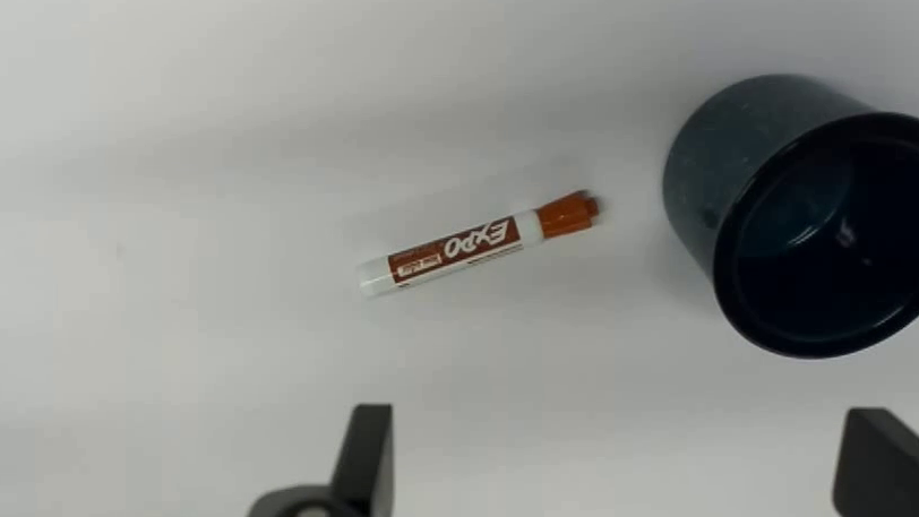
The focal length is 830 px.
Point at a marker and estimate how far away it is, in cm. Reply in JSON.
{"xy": [514, 232], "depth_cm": 40.2}
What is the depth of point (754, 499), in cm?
50.8
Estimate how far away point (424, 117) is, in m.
0.377
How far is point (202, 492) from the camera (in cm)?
47.6
